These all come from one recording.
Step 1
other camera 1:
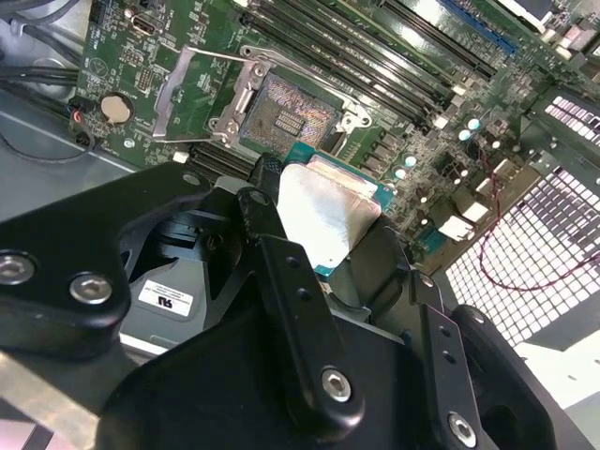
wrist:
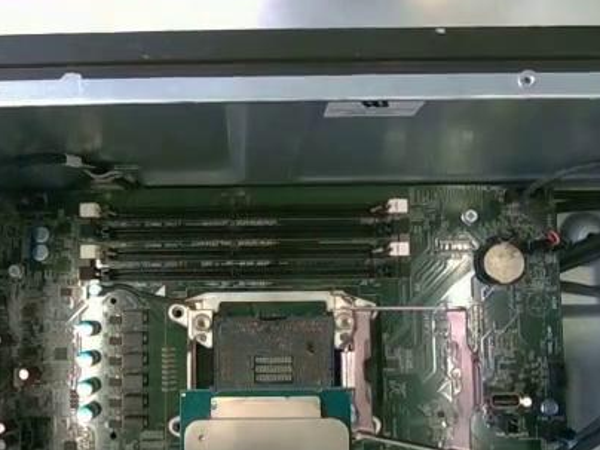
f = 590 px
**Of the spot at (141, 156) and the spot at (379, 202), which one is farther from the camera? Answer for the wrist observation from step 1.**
the spot at (379, 202)

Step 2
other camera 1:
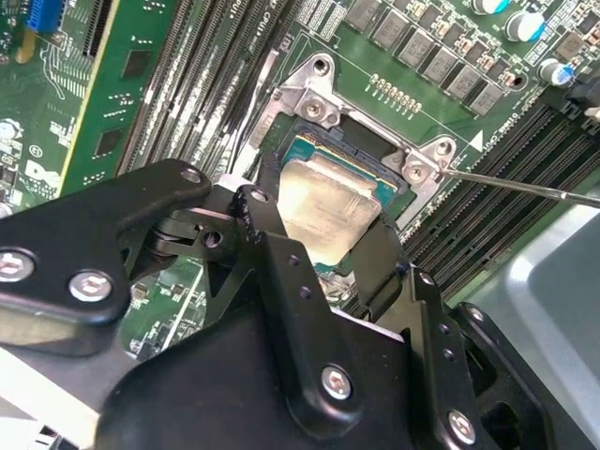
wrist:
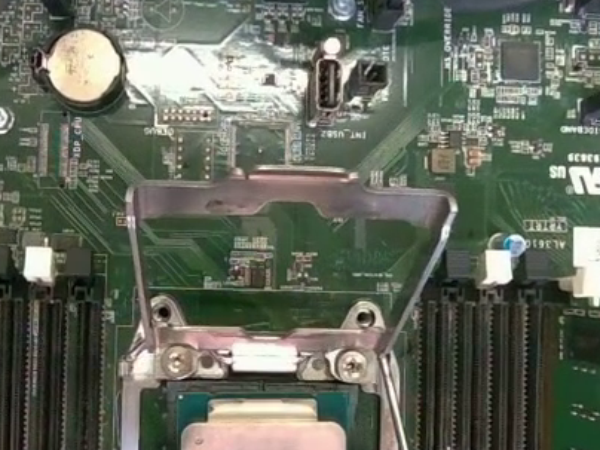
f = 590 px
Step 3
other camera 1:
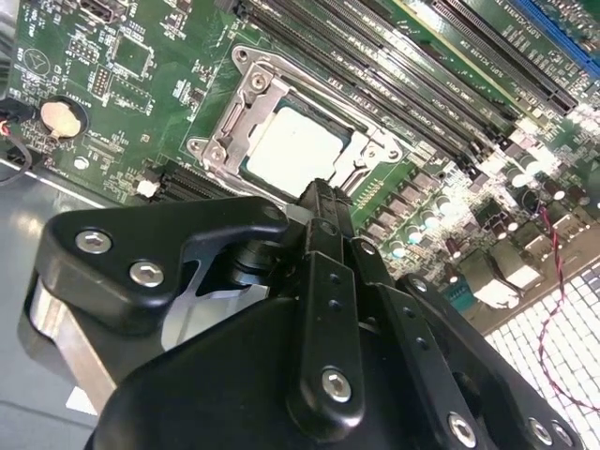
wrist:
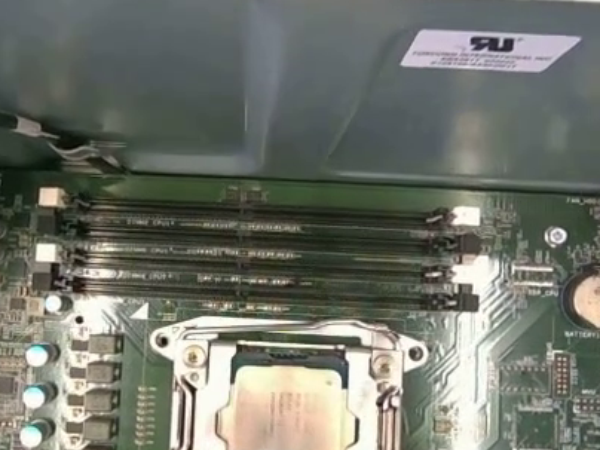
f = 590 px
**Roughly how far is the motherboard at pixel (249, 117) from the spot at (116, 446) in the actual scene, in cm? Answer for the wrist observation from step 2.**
around 9.7 cm

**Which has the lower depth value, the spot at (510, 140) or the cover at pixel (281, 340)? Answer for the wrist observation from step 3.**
the spot at (510, 140)

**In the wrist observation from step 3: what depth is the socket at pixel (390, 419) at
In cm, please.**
around 21.3 cm

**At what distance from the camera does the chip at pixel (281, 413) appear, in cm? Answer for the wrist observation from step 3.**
around 20.7 cm

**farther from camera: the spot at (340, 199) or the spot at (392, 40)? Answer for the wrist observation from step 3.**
the spot at (340, 199)

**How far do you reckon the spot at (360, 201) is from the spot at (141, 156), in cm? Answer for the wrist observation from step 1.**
around 11.1 cm

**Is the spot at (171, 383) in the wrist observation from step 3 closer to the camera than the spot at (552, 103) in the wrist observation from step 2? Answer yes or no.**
no

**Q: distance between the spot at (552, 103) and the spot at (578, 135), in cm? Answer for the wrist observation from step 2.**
around 1.2 cm

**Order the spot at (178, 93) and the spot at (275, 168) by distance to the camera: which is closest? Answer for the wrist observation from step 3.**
the spot at (178, 93)

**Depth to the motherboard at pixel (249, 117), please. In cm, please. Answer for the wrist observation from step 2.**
around 16.5 cm

